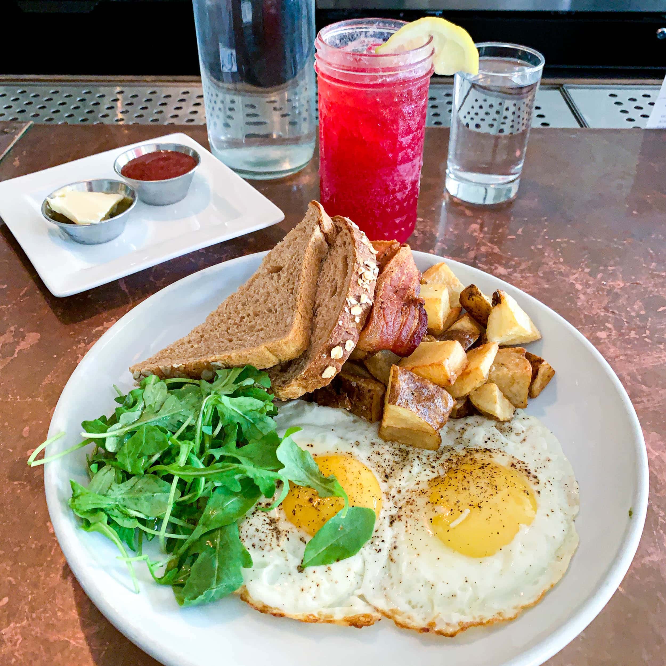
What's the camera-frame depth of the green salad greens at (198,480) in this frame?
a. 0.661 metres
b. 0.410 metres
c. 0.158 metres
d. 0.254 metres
b

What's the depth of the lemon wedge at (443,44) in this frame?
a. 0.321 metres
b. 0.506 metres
b

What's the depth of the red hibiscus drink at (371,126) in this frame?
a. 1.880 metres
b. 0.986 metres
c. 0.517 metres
c

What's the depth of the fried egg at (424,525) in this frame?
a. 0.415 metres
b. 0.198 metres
a

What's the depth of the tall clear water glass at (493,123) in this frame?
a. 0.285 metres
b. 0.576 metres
b

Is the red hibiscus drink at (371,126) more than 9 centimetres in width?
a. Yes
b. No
b

